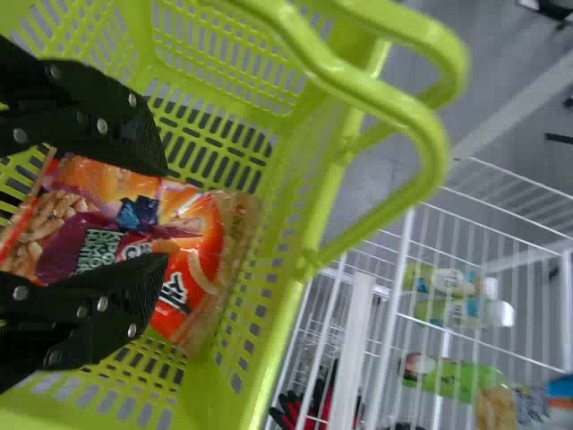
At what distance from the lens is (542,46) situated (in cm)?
180.1

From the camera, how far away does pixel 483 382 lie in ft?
1.703

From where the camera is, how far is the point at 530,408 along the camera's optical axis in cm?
36.1

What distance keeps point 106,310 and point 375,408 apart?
0.358 metres

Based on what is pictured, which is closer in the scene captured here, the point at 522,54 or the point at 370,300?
the point at 370,300

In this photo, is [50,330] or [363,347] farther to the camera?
[363,347]

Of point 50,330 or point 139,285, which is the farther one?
point 139,285

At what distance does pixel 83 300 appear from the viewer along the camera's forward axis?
0.401 ft

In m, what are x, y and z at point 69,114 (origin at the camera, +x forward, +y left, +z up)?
(0.117, 0.074, 0.033)

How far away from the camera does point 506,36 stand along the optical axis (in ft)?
5.813

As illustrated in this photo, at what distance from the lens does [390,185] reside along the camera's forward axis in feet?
4.360

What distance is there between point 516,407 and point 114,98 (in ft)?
1.523

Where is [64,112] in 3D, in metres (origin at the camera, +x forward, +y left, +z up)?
(0.116, 0.075, 0.033)

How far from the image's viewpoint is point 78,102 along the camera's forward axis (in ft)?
0.397

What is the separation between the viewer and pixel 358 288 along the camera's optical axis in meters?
0.737

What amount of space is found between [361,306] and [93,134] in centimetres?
67.1

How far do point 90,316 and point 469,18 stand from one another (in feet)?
7.069
